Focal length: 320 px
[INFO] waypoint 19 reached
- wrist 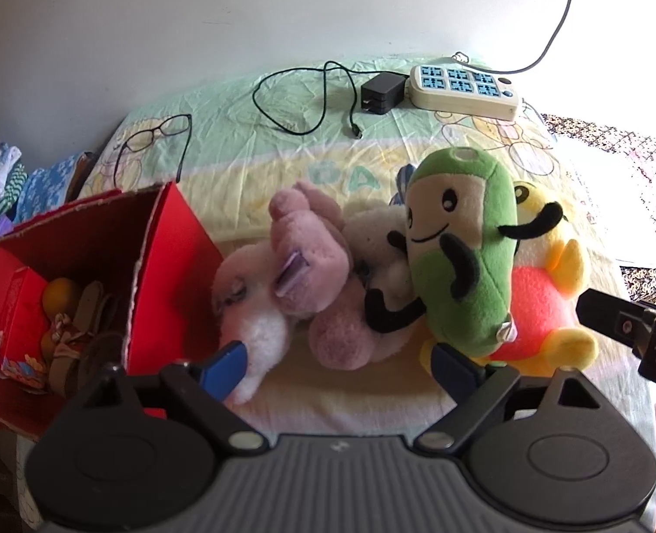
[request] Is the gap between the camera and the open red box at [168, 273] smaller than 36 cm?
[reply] yes
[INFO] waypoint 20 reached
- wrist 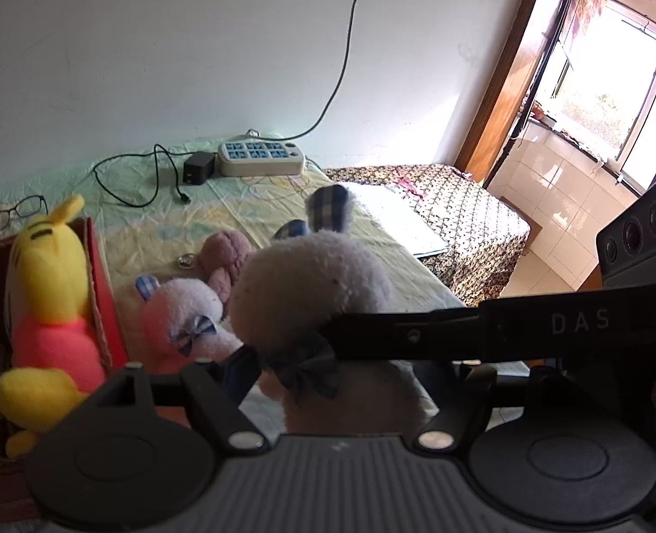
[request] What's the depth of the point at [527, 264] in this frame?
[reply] 220.1 cm
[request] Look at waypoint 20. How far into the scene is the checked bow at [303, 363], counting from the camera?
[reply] 12.0 cm
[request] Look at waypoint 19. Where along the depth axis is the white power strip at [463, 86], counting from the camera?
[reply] 38.0 cm
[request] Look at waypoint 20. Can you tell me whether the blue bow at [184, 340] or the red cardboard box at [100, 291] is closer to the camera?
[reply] the red cardboard box
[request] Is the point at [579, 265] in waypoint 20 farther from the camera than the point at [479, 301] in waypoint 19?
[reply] yes
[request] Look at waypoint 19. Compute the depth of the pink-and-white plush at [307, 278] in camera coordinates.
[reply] 15.5 cm
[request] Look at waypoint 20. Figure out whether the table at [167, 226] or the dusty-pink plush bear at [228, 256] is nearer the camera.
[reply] the dusty-pink plush bear
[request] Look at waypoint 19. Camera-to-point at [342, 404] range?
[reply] 23.9 cm
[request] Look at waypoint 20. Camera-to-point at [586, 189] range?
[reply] 180.1 cm
